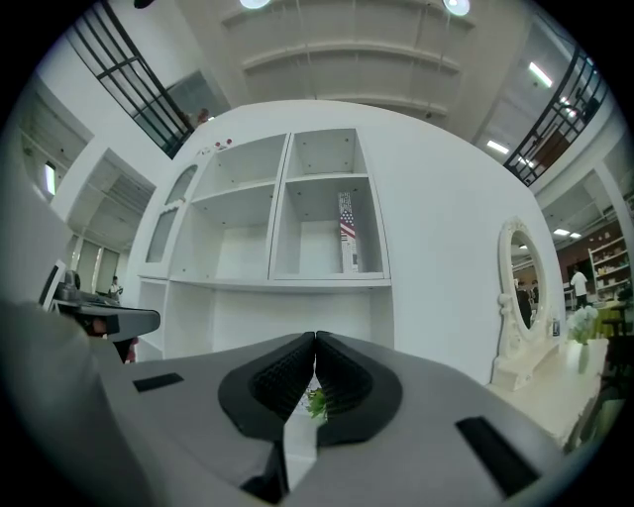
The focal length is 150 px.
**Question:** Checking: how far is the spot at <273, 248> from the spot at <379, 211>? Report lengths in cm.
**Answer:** About 29.0 centimeters.

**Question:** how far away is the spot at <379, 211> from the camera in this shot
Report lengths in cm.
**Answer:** About 36.5 centimeters.

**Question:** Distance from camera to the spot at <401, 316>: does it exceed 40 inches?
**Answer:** No.

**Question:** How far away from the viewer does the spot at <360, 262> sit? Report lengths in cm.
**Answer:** About 56.1 centimeters.

